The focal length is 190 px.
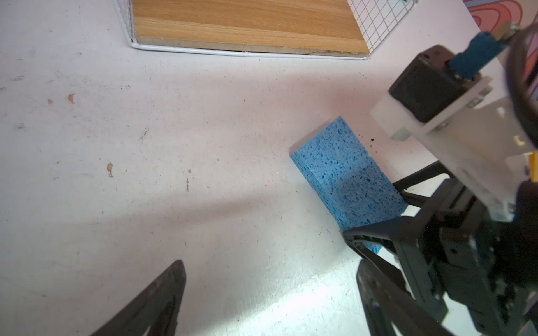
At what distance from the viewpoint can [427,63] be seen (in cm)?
10.4

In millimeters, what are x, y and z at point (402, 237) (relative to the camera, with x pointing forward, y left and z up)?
(112, -79, -40)

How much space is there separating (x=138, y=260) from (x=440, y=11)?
0.69 meters

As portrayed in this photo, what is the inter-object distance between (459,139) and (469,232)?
0.161ft

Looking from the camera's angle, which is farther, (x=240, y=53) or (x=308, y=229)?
(x=240, y=53)

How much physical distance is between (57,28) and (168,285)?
22.4cm

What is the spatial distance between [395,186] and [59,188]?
11.82 inches

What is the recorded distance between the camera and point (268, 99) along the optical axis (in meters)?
0.21

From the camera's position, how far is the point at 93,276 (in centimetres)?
12.4

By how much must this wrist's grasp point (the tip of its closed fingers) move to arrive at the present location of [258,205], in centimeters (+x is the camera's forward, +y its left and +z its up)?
(7.8, 1.0, 1.7)

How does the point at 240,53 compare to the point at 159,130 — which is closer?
the point at 159,130

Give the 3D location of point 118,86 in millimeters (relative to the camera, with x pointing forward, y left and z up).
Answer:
(163, 132, 63)

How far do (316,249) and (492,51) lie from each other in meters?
0.17

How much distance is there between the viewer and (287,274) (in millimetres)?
162

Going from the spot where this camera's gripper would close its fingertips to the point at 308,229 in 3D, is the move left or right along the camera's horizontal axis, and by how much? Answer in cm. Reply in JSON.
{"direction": "right", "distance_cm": 3.7}

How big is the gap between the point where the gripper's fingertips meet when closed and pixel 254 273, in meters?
0.07

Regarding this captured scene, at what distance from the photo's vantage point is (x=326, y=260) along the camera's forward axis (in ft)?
0.58

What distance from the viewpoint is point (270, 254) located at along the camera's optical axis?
0.16 metres

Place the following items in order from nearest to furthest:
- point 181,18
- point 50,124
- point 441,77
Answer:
point 441,77 → point 50,124 → point 181,18

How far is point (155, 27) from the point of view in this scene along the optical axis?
0.573 ft

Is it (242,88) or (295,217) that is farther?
(242,88)

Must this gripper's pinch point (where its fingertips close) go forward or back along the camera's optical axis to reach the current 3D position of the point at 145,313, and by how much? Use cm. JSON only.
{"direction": "back", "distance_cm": 2.8}

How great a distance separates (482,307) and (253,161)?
0.17 m

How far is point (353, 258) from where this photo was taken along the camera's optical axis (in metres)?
0.19

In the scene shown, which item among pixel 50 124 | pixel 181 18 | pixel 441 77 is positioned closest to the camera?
pixel 441 77

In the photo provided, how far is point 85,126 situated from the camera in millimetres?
147

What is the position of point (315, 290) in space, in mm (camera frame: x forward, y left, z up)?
(166, -40, -104)
